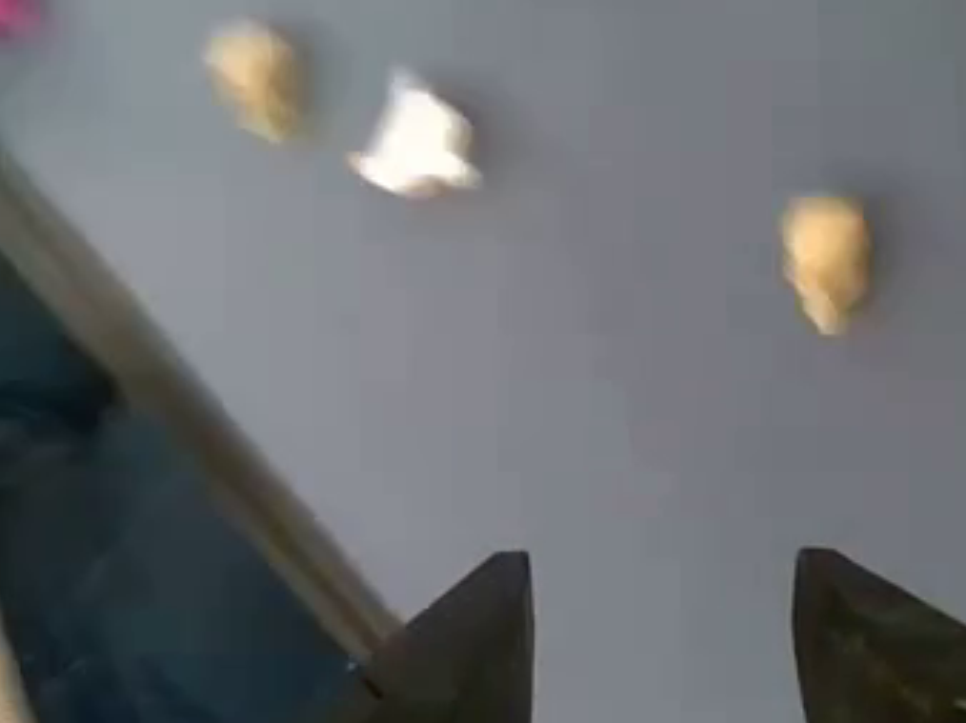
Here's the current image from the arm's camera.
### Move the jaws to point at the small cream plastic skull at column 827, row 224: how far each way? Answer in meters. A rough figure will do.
right: 0.03 metres, then up: 0.03 metres

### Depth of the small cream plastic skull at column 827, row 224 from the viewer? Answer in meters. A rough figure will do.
0.17 metres

